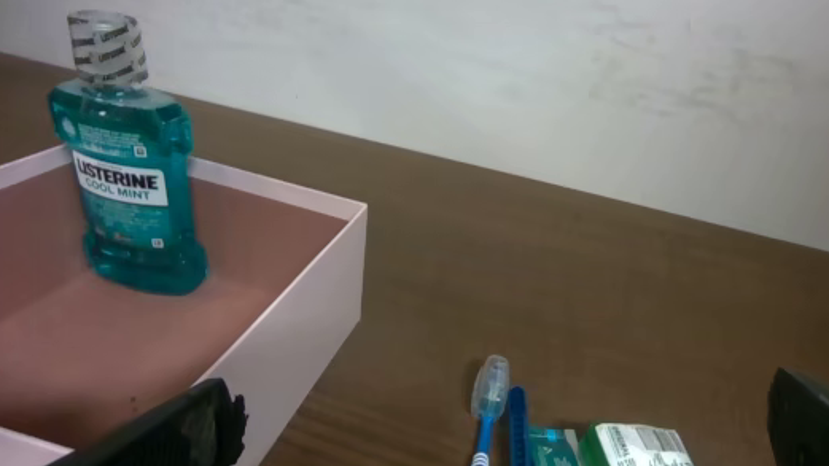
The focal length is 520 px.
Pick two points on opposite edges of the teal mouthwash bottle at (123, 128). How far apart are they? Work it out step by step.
Real span ≈ 17.5 cm
Edges: (94, 11), (164, 293)
Span in pixels = sqrt((164 - 94)^2 + (293 - 11)^2) = 291 px
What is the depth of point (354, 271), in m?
0.321
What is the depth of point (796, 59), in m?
0.518
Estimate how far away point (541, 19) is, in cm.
55.0
